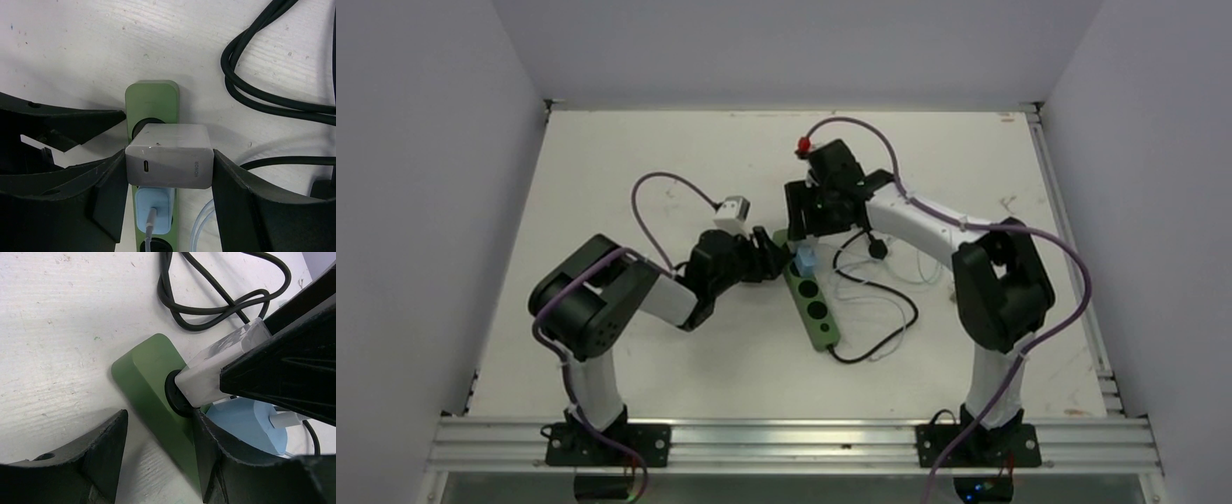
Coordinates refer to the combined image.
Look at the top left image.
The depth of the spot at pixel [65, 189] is 3.0 in.
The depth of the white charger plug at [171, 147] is 4.9 in.
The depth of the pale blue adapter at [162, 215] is 6.2 in.
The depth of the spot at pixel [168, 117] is 7.1 in.
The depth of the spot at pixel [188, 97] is 7.8 in.
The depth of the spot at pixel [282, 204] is 1.9 in.
